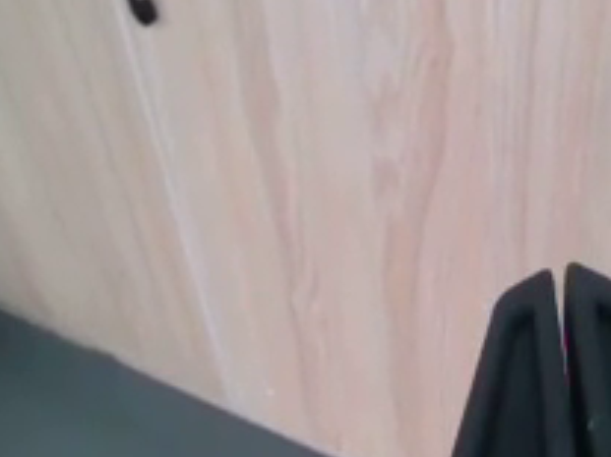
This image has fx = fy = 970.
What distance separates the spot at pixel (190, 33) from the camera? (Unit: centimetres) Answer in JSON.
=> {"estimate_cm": 74}
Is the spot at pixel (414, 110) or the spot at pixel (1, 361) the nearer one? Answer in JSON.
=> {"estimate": "spot at pixel (414, 110)"}
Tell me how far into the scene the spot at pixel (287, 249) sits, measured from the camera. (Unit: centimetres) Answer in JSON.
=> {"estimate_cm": 84}
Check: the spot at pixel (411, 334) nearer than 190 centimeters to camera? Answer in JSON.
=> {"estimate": true}
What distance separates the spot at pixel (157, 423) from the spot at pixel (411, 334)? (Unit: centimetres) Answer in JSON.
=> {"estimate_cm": 41}
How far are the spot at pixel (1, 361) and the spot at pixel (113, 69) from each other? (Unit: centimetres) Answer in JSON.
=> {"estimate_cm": 52}
